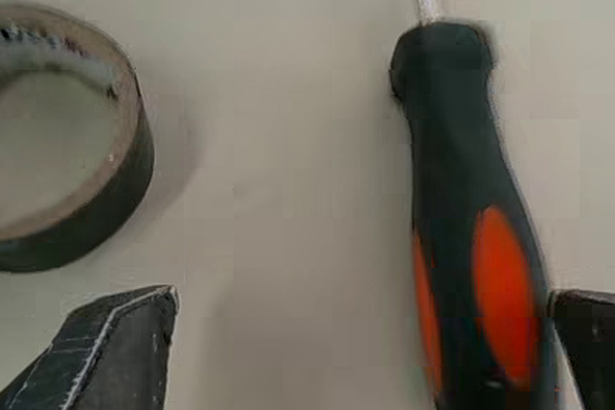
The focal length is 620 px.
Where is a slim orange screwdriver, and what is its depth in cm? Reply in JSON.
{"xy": [481, 291], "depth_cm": 11.3}
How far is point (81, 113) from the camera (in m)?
0.134
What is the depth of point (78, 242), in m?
0.124
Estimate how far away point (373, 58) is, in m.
0.150
